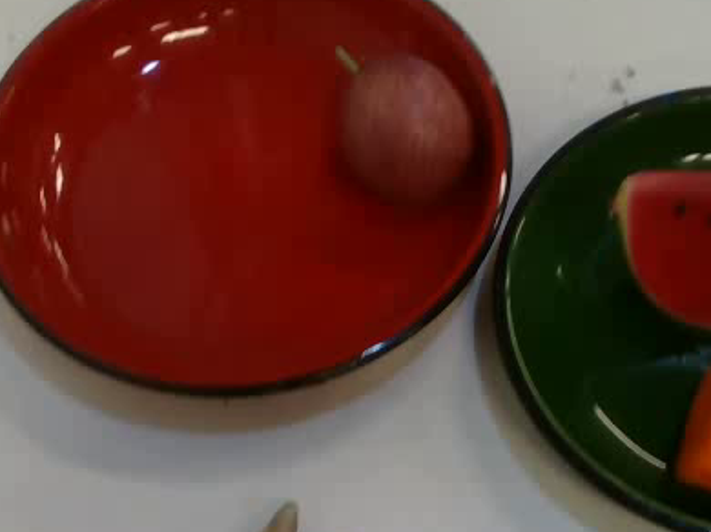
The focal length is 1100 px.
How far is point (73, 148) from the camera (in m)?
0.54
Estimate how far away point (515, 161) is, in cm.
54.1
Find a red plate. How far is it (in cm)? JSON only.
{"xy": [172, 221], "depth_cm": 52.8}
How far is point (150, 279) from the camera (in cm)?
51.4
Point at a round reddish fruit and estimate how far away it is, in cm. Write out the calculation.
Pixel: (407, 130)
Opposite edges: (406, 55), (406, 203)
Span in pixels = 203 - 55 = 148 px
Actual span ≈ 6.5 cm
Distance = focal length * actual span / span in pixels = 1100 * 6.5 / 148 = 48.3 cm
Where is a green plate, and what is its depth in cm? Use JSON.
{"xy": [606, 372], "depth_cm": 48.8}
